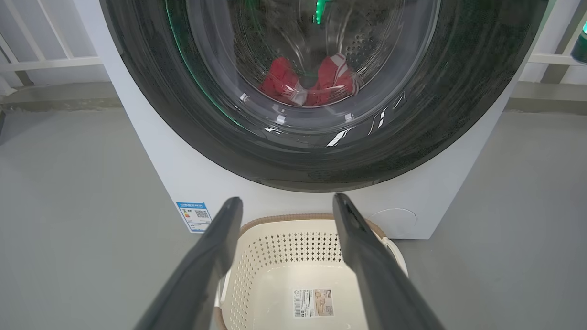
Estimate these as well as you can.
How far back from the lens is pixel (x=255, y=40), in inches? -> 14.9 in
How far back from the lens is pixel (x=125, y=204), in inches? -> 26.4 in
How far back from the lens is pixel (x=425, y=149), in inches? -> 12.7 in
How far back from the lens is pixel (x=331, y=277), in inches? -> 19.5 in
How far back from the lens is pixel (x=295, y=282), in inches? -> 19.4 in
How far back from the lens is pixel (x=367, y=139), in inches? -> 13.4 in
